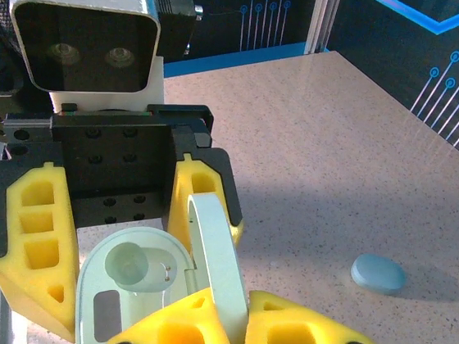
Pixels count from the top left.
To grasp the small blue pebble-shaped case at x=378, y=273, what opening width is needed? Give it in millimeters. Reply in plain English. I'd say 43 millimetres.
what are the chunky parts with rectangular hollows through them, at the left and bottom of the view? they're gripper fingers.
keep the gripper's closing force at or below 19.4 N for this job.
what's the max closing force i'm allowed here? 19.4 N
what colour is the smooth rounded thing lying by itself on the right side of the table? it's light blue.
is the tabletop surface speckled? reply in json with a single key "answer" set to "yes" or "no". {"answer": "yes"}
